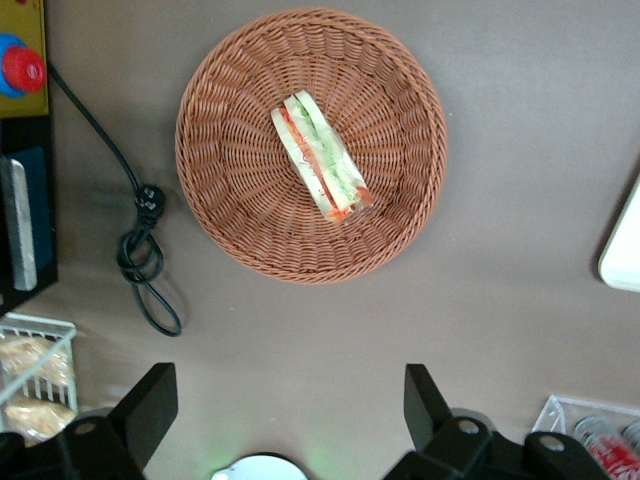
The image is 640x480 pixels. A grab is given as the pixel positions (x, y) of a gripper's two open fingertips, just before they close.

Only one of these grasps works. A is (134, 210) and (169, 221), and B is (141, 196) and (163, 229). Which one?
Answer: A

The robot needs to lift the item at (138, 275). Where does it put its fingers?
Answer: [[126, 222], [166, 229]]

